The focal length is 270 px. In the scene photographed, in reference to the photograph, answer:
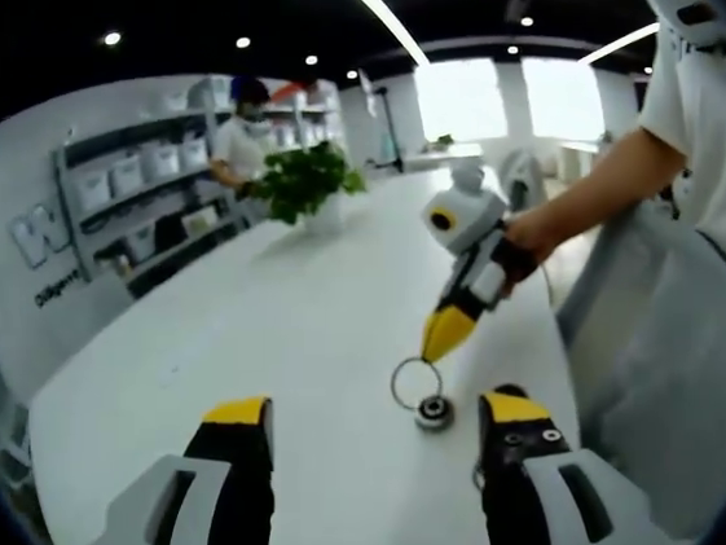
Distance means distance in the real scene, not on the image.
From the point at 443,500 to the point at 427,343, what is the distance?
143 millimetres

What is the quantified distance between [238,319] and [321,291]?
18.1cm

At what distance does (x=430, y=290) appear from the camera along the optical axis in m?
0.47

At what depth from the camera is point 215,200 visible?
264.6 cm

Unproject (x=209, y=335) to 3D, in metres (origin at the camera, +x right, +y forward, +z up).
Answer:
(-0.305, 0.475, -0.126)

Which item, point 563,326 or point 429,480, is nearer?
point 429,480

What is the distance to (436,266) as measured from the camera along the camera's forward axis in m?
0.55

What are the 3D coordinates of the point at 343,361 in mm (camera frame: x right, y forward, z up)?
(-26, 355, -119)

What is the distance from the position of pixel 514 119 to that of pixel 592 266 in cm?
516.5

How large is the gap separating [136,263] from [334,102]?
395.8 centimetres

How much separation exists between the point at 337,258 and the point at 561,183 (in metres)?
4.99

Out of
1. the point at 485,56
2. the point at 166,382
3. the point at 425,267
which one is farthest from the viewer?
the point at 485,56

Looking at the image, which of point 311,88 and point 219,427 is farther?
point 311,88

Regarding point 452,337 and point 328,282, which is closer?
point 452,337

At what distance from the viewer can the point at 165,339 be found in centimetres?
49.0

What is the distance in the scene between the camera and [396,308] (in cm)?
44.1

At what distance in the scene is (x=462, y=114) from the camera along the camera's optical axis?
13.822ft

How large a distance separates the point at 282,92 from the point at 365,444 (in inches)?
163.88

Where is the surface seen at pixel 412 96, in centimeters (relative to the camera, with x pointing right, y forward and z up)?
(91.5, 440.1, 333.8)

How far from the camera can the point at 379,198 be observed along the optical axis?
1255mm

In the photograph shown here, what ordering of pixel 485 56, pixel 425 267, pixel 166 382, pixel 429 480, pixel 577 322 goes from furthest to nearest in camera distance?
pixel 485 56
pixel 425 267
pixel 166 382
pixel 577 322
pixel 429 480

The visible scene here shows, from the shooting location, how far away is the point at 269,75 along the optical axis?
10.101ft

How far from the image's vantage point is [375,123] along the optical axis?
4.58 metres
